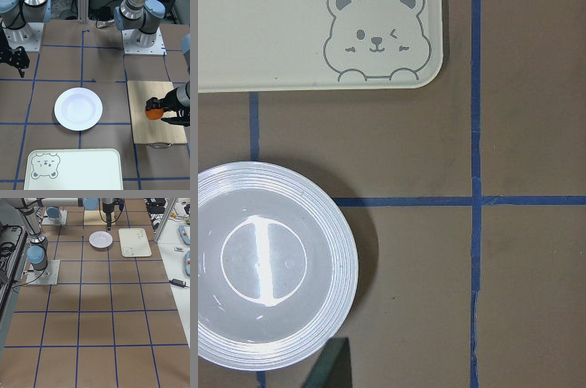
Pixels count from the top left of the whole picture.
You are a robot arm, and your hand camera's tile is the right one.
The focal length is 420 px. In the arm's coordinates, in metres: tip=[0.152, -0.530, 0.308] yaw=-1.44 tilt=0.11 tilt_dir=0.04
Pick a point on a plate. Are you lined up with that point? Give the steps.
Plate: at (250, 275)
Spot straight below the gripper: (453, 244)
Error right in the image ≈ -0.229 m
Error up in the image ≈ -0.029 m
Image right, in the arm's axes = (cos(yaw), sin(yaw)) = (cos(-1.44), sin(-1.44)) = (0.130, -0.991)
Image up, in the arm's axes = (-sin(yaw), cos(yaw)) = (0.991, 0.130)
Move = error right × image right + error up × image up = -0.229 × (0.130, -0.991) + (-0.029) × (0.991, 0.130) = (-0.059, 0.223) m
Goal = tip + move = (0.152, -0.530) + (-0.059, 0.223) = (0.093, -0.307) m
Length of the move = √((-0.059)² + 0.223²) = 0.231 m
Lined up (within 0.02 m)? 0.231 ≥ 0.02, so no
